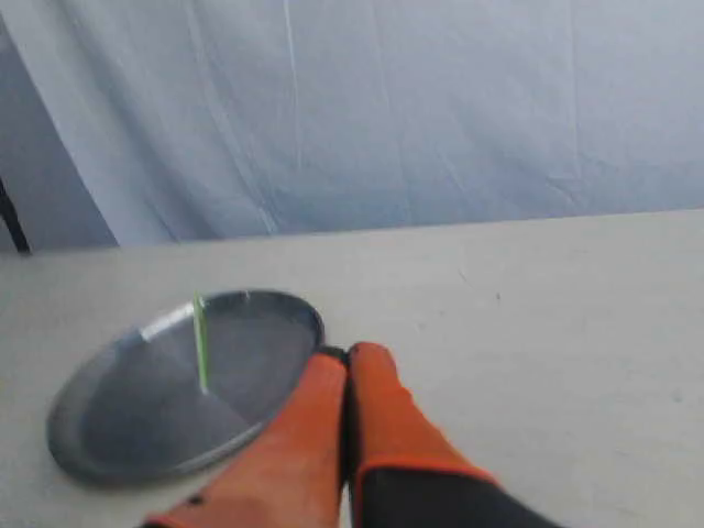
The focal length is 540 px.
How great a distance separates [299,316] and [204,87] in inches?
17.35

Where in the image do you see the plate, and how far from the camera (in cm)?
[133,408], 49.7 cm

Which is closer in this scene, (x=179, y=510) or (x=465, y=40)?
(x=179, y=510)

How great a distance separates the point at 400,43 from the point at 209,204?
42.5 cm

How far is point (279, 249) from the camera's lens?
759mm

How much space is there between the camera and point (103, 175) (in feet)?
3.15

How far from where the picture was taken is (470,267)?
589 millimetres

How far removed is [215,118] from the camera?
0.84 meters

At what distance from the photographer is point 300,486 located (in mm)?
66

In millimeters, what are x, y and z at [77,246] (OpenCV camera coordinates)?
(-529, 11, 1059)

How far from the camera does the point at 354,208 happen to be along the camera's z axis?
2.791 feet

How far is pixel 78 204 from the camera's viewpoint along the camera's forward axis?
1008mm

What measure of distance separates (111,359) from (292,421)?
0.56 meters

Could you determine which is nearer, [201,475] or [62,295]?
[201,475]

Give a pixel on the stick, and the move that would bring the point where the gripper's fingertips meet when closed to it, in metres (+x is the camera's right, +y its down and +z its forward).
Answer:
(200, 344), offset (-0.155, 0.076, 0.446)

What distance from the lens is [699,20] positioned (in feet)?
1.99

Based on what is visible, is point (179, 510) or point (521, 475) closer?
point (179, 510)

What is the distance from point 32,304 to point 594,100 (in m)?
0.82

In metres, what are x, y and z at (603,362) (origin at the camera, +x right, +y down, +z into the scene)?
(0.191, 0.092, 0.414)
